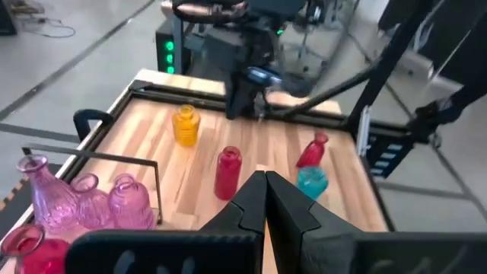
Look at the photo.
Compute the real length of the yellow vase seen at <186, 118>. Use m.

0.107 m

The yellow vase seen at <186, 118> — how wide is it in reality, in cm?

6.6 cm

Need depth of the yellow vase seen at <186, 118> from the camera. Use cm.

62.6 cm

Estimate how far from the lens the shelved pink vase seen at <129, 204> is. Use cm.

37.0 cm

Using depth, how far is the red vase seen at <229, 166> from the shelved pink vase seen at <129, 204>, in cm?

19.5 cm

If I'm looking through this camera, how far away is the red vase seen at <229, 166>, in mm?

495 mm

